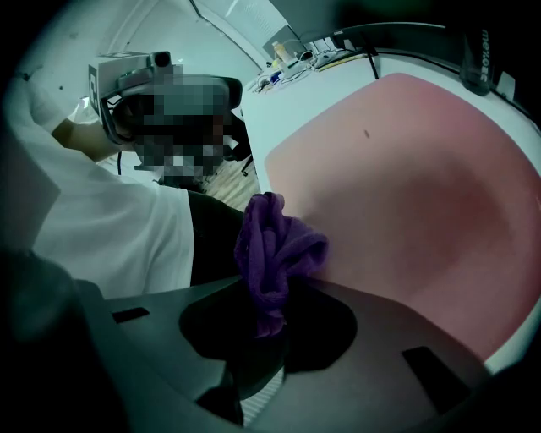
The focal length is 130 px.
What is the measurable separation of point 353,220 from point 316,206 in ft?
0.17

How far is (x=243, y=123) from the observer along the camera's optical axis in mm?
1094

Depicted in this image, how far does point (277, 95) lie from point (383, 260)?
0.64 metres

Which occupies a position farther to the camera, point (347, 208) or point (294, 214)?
point (294, 214)

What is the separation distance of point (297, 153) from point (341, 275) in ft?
0.69

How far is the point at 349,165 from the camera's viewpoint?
0.15m

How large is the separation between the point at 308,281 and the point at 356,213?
101 millimetres

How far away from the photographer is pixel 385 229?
0.353 feet

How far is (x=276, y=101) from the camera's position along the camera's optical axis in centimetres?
39.5

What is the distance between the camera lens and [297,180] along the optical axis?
0.672 ft

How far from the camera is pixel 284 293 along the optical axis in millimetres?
79

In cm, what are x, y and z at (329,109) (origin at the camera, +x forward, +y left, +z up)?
(21.3, -12.1, 21.8)

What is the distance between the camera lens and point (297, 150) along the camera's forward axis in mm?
229

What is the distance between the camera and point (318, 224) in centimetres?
15.9

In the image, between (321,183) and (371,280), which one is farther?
(321,183)

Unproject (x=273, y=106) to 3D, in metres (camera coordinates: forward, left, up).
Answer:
(0.393, -0.004, 0.390)

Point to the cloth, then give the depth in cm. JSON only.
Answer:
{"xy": [275, 249], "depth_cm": 9.6}
